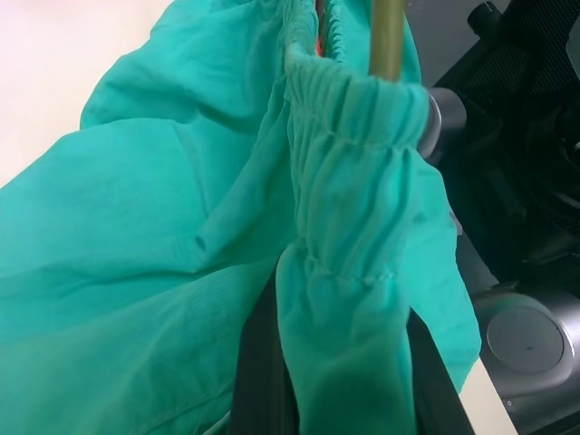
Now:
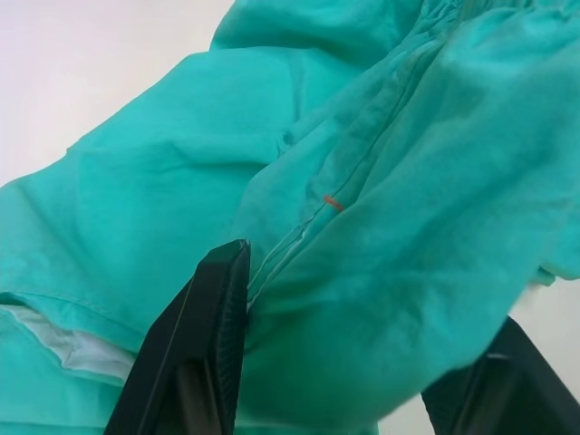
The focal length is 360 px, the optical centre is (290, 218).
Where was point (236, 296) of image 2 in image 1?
on the gripper
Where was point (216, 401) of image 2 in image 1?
on the gripper
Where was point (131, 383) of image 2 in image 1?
on the gripper
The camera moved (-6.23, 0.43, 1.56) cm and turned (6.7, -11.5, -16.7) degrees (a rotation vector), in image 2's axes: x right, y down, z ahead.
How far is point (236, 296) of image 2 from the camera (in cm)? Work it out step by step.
In image 1: it moves with the camera, so can't triangulate
Depth ≈ 7.5 cm
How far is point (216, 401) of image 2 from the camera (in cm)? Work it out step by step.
In image 1: it moves with the camera, so can't triangulate
Depth ≈ 6.4 cm
